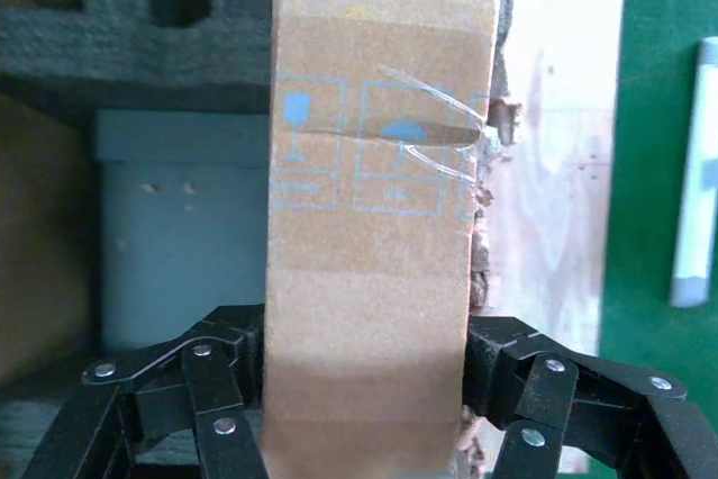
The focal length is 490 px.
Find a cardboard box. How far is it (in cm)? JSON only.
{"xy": [383, 62], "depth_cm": 12.1}
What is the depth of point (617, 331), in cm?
77.7
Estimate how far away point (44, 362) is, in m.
0.401
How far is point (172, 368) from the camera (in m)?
0.116
